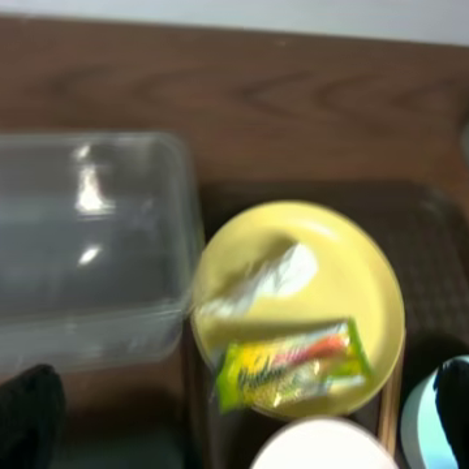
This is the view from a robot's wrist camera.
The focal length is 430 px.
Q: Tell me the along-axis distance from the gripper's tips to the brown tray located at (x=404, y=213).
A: 33.8 centimetres
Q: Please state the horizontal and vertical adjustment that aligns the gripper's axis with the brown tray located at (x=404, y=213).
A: right 16.5 centimetres, down 10.2 centimetres
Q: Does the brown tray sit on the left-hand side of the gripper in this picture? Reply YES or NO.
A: NO
